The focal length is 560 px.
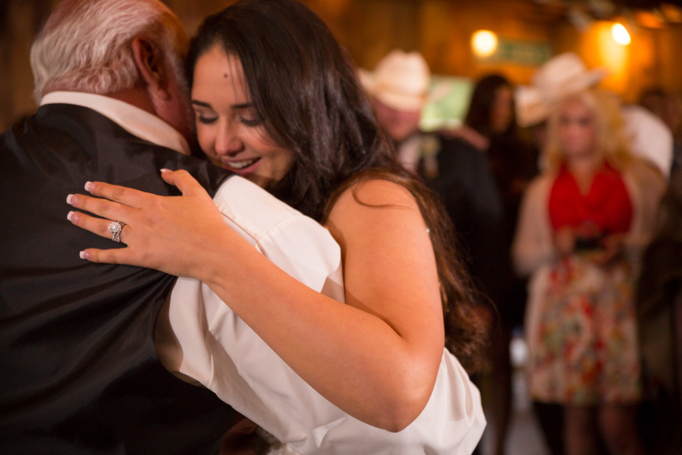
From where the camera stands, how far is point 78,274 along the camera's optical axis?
0.86 metres

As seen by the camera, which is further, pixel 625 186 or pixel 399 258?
pixel 625 186

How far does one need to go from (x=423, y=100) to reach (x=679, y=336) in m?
1.72

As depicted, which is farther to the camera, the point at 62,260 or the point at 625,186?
the point at 625,186

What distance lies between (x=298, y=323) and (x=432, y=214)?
0.50 meters

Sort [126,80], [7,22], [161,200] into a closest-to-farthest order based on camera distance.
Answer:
[161,200] → [126,80] → [7,22]

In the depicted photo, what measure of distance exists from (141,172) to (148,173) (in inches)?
0.5

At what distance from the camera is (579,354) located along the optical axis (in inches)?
100

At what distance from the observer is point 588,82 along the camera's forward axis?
9.74ft

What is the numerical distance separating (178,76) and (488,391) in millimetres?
3399

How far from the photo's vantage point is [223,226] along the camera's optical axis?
82cm

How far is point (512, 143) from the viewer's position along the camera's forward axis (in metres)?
3.21

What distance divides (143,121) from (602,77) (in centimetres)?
274

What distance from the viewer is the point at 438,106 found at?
543 cm

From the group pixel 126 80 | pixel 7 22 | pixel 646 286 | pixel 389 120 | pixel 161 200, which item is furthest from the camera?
pixel 7 22

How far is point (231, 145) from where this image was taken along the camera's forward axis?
1.15 meters

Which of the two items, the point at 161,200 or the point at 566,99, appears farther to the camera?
the point at 566,99

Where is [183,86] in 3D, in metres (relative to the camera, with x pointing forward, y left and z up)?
(1.23, 0.35, 0.31)

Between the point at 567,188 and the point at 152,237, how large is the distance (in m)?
2.35

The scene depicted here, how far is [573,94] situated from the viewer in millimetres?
2852

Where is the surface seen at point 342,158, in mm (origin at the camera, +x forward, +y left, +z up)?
(1197, -4, 149)

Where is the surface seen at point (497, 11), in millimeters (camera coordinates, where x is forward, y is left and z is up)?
(5590, -1566, 2164)

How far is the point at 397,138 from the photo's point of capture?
2.91 meters
